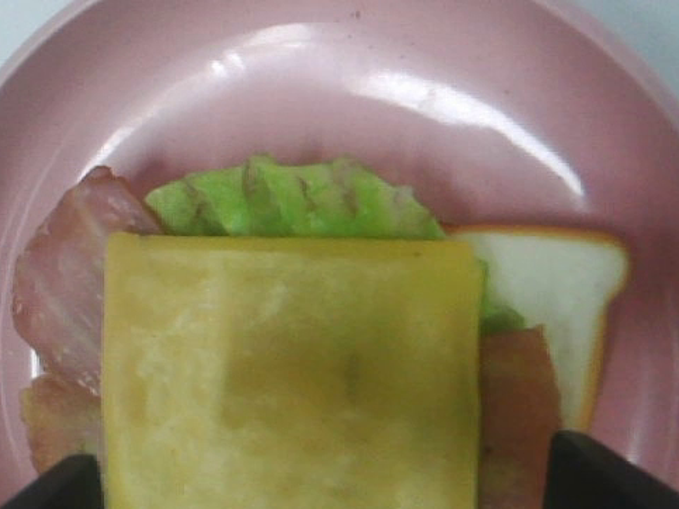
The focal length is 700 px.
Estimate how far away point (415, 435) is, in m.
0.142
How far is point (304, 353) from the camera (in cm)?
14.5
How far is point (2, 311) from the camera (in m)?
0.200
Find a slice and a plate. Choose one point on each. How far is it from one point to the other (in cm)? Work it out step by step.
Slice: pixel (293, 392), depth ≈ 14.6 cm
Plate: pixel (509, 108), depth ≈ 16.3 cm
Gap across the image ≈ 8.1 cm
Depth gap = 16.3 - 14.6 = 1.7 cm
Straight-line distance = √(gap across the image² + depth gap²) = √(8.1² + 1.7²) = 8.3 cm
